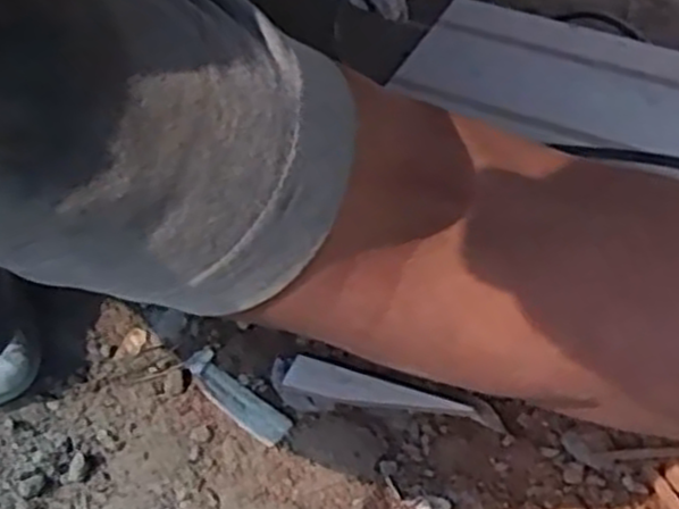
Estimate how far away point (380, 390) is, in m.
0.519
